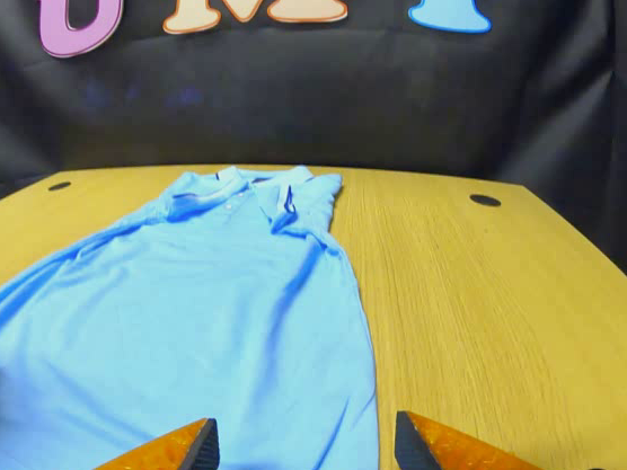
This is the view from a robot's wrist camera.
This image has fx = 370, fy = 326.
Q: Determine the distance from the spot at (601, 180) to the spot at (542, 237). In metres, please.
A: 0.493 metres
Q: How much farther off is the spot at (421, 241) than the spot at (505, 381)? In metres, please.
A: 0.201 metres
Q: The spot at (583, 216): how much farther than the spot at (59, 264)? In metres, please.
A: 0.398 metres
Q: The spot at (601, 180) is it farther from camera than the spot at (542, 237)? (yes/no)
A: yes
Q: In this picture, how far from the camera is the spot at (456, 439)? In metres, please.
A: 0.106 metres
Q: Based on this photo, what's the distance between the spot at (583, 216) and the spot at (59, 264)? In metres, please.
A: 1.054 metres
